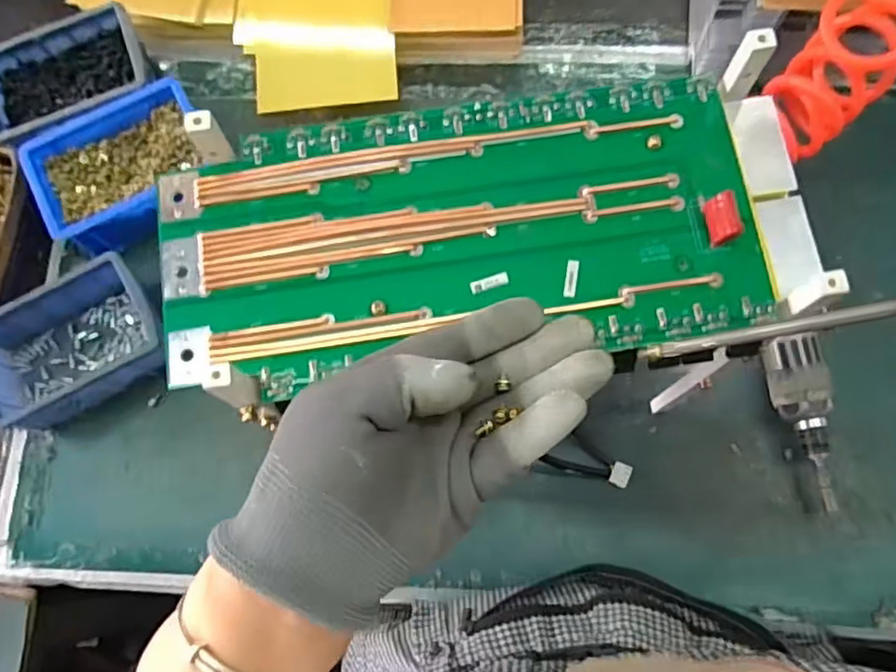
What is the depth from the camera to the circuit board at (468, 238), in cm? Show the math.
Edges: (161, 282), (750, 197)
Physical size across the view: about 29.2 cm
Apparent size = sqrt((750 - 161)^2 + (282 - 197)^2) = 595 px
Focal length: about 610 px
Depth = focal length * physical size / apparent size = 610 * 29.2 / 595 = 29.9 cm
